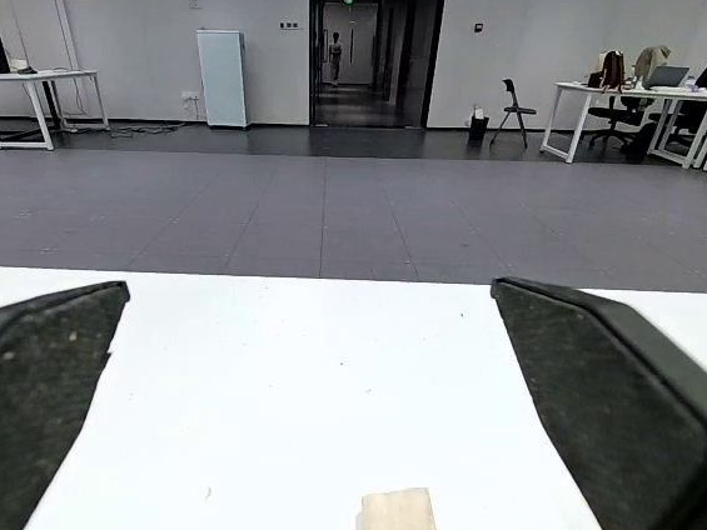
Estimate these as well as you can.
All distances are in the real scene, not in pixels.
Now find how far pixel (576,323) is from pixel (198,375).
Around 276 mm

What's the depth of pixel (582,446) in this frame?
Around 70 mm

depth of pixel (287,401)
Around 268 mm

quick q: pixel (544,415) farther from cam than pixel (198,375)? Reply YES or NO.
NO

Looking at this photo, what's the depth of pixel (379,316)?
Around 357 mm

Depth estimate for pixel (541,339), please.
Around 81 mm

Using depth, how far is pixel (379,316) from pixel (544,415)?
Around 278 mm

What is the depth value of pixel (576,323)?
Around 71 mm

